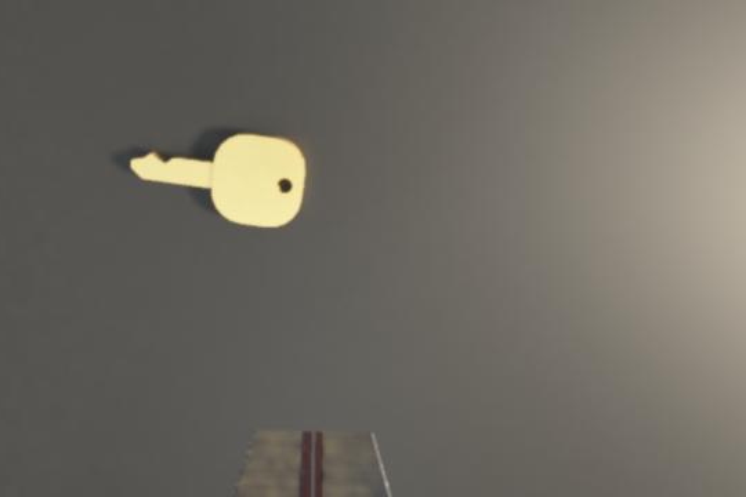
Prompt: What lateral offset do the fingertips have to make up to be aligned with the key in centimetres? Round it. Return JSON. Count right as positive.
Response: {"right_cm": -2}

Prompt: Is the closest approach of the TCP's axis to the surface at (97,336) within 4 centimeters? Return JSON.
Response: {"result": false}

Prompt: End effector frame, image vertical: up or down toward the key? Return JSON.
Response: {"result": "up"}

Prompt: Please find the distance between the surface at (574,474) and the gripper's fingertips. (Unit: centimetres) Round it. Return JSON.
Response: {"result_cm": 12}

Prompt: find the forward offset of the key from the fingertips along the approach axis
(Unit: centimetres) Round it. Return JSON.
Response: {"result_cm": 6}

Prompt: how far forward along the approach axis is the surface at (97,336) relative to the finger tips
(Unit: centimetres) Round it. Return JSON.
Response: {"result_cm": 7}

